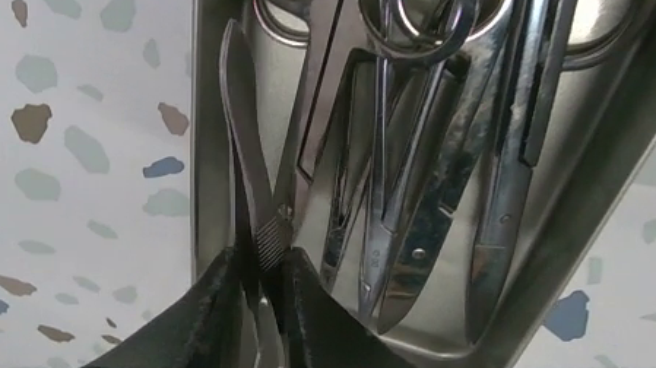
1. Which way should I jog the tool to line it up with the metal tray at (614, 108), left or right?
right
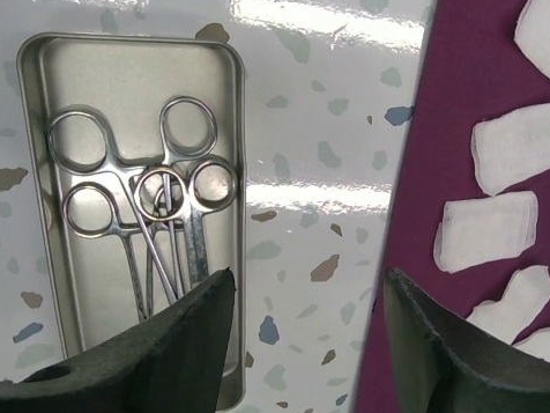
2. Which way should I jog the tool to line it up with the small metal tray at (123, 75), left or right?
left
